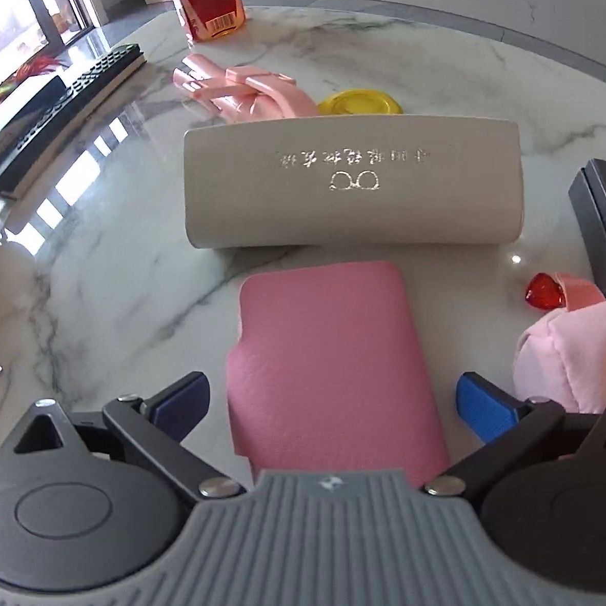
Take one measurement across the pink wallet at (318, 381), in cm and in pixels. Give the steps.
Actual size ≈ 6.9 cm
Opposite edges: (226, 392), (426, 369)
Apparent size = sqrt((426 - 226)^2 + (392 - 369)^2) = 201 px
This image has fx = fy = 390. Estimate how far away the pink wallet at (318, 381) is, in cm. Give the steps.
Depth = focal length * actual size / apparent size = 390 * 6.9 / 201 = 13.4 cm
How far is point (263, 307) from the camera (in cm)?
13.7
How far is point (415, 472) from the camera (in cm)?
10.7
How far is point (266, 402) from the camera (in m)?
0.119
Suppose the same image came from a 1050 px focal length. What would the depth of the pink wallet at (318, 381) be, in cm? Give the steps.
Depth = focal length * actual size / apparent size = 1050 * 6.9 / 201 = 36.0 cm
